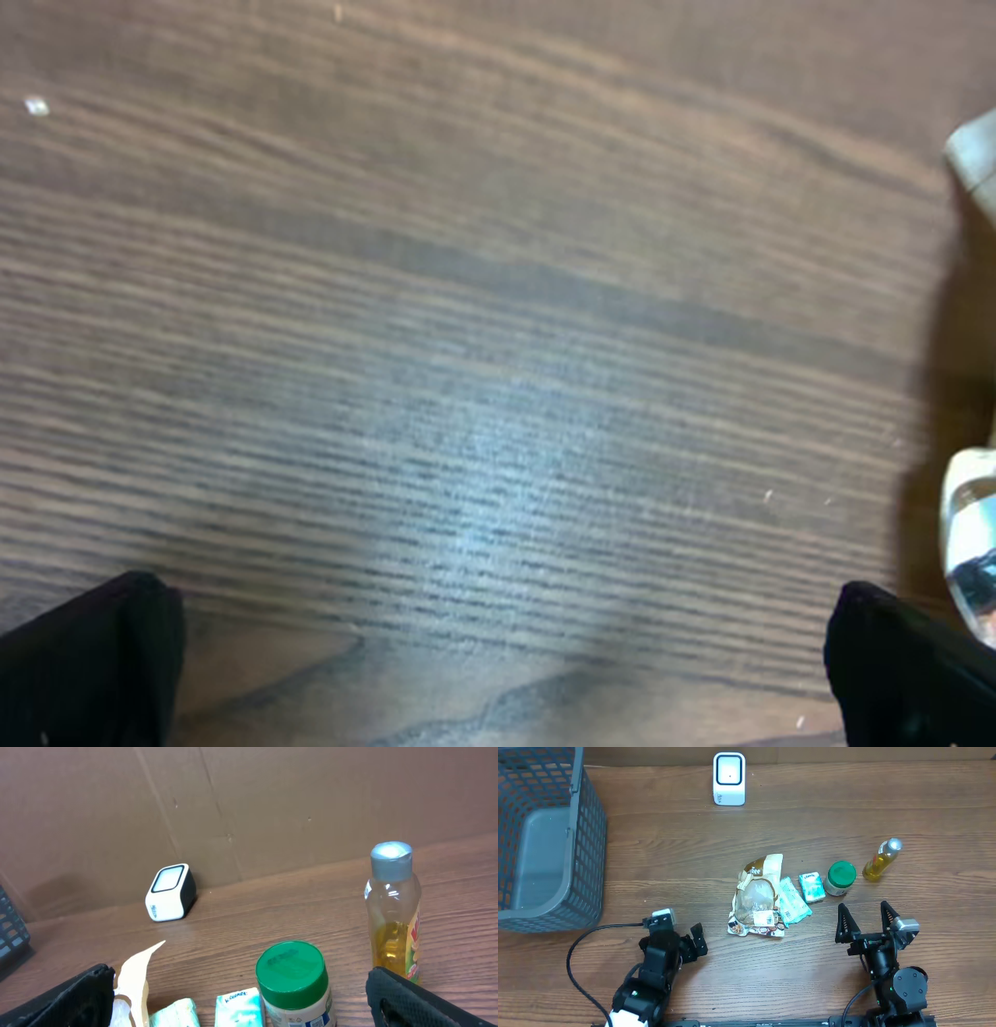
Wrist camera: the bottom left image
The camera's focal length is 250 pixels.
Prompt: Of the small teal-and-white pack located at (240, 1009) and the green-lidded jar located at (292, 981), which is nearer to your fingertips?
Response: green-lidded jar

